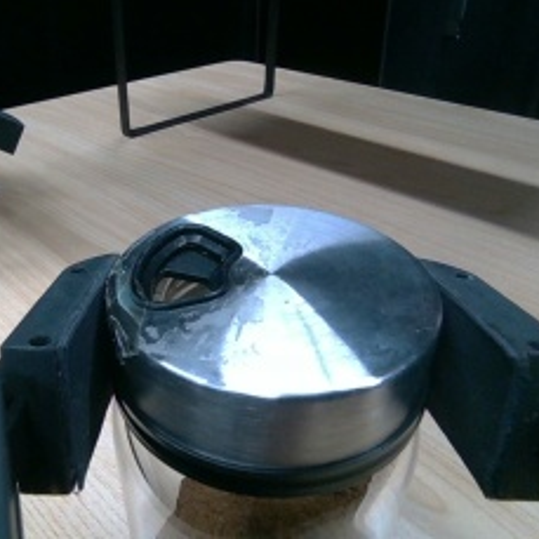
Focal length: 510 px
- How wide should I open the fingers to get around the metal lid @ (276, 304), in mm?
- Roughly 46 mm.
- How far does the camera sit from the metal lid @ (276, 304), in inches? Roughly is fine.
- It's about 3 in away.
